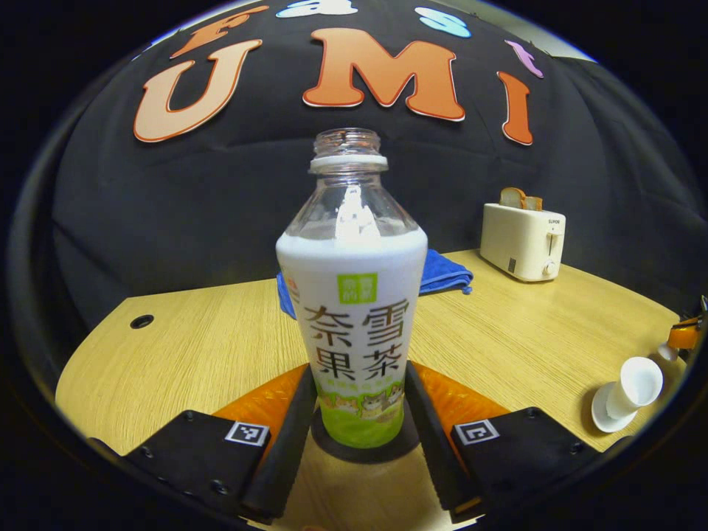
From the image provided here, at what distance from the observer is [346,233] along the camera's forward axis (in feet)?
0.245

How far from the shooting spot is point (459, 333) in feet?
0.967

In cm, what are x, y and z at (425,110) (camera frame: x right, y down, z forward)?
(17.6, -43.8, 44.8)

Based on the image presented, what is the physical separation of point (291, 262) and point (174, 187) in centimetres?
54.6

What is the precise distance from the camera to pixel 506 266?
0.483 m

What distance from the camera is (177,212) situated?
0.424 m

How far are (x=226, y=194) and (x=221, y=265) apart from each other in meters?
0.193

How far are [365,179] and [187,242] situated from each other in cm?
55.1

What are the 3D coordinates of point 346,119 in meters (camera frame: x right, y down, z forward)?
(-0.019, -0.374, 0.435)

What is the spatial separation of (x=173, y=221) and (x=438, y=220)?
2.250 feet

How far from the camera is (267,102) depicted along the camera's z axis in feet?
1.232

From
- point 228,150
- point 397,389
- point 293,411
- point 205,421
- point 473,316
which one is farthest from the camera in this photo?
point 228,150

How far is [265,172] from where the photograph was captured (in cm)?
45.2

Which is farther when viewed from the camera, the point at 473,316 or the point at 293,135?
the point at 293,135

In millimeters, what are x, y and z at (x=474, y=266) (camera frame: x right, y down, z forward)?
(309, 2, 550)

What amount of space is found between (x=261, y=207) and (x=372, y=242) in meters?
0.483

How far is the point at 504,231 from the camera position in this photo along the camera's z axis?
1.597 ft

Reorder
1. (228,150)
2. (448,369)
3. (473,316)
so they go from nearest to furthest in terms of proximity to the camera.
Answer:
(448,369) < (473,316) < (228,150)

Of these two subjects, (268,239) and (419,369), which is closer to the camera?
(419,369)

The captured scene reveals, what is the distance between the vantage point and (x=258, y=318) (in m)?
0.348

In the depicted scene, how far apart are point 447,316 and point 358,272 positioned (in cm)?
31.8

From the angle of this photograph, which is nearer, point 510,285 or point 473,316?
point 473,316

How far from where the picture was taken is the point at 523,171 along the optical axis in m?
0.606
